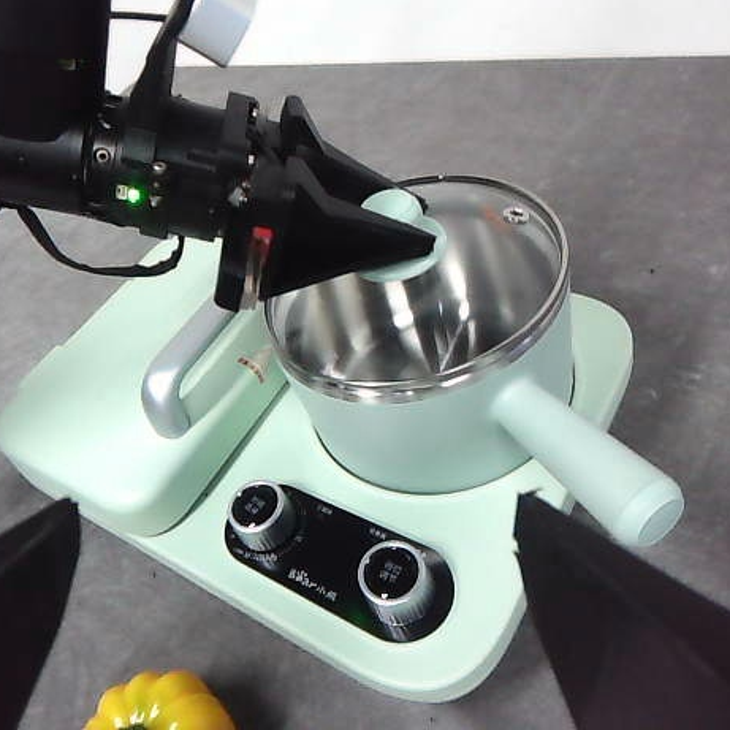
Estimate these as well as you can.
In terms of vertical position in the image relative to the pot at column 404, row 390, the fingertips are further down.
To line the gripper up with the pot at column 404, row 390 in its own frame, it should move 48 mm to the right and 61 mm down.
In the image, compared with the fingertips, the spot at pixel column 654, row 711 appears lower.
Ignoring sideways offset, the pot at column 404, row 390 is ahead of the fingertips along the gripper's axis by 186 mm.
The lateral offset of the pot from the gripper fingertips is 48 mm to the right.
